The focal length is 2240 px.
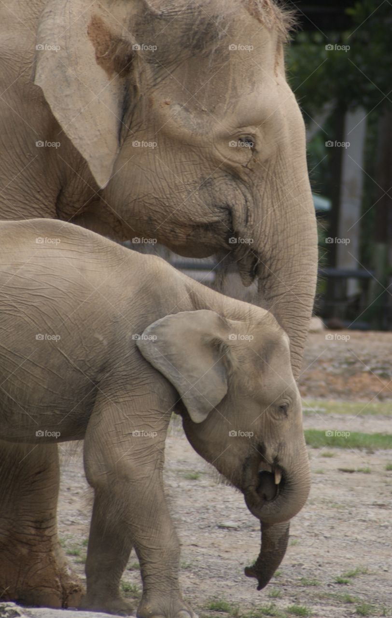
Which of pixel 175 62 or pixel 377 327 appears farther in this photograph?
pixel 377 327

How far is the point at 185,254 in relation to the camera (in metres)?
8.55

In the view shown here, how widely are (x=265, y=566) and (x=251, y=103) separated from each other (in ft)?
5.79

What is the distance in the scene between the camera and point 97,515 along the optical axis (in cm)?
705

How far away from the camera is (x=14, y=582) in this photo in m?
8.43

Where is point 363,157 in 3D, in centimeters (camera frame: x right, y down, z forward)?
(280, -253, 3731)

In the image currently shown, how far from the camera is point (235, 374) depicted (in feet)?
23.5

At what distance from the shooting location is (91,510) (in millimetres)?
7594

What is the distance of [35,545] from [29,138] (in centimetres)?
154

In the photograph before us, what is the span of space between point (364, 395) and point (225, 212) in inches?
448

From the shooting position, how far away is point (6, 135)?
820 centimetres

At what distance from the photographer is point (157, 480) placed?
6.80 metres

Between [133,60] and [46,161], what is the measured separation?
0.50 metres

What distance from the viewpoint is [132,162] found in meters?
8.34

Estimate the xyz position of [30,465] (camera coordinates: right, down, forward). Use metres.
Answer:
(-0.63, 0.59, 8.46)

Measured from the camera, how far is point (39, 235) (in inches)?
277

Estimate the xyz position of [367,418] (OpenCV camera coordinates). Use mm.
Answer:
(1266, 809, 16547)

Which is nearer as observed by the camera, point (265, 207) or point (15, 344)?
point (15, 344)

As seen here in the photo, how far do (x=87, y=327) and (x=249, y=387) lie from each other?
587 millimetres

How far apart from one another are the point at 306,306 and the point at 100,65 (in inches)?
45.8

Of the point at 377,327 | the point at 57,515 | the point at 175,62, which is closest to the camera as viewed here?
the point at 175,62

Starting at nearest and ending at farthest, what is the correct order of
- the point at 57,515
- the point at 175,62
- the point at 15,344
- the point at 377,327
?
the point at 15,344 < the point at 175,62 < the point at 57,515 < the point at 377,327

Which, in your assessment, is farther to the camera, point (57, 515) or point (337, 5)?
point (337, 5)
